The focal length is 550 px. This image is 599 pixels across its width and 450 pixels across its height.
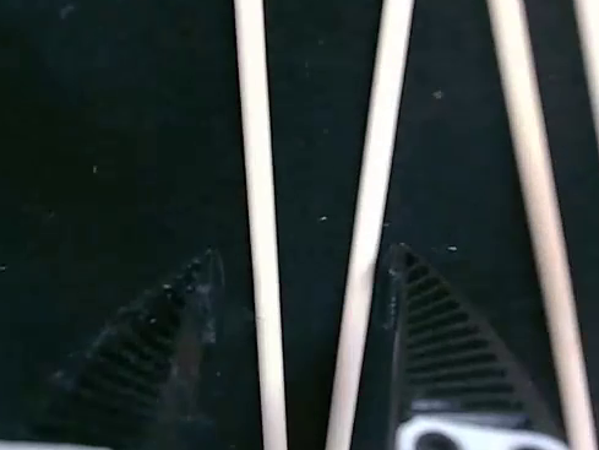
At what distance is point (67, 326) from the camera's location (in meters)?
0.132

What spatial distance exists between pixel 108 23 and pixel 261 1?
3.3cm

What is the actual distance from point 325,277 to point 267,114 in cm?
4.2

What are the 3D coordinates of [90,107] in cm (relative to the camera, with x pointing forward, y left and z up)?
(12.0, 4.6, 2.6)

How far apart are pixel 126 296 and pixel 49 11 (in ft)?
0.216

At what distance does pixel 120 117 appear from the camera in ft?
0.396

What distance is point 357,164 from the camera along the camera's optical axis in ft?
0.424

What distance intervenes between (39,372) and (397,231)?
93 mm

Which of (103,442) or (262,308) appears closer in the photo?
(103,442)

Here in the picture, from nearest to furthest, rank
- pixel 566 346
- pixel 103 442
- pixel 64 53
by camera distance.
pixel 103 442 < pixel 64 53 < pixel 566 346

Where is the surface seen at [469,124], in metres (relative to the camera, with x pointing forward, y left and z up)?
(0.129, -0.039, 0.023)

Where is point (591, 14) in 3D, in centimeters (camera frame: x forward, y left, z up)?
(12.5, -6.4, 4.7)

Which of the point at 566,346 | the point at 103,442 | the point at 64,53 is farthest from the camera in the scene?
the point at 566,346

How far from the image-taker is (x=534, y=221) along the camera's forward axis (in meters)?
0.136

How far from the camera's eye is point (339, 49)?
0.400 ft

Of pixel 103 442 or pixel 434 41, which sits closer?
pixel 103 442

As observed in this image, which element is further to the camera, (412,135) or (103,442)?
(412,135)

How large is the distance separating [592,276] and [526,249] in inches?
0.74

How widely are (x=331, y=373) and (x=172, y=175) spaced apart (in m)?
0.063

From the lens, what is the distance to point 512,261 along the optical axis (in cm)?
13.9

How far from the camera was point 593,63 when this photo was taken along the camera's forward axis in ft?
0.418

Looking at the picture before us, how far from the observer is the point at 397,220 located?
0.438 feet

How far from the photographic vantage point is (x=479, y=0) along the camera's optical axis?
0.122 metres
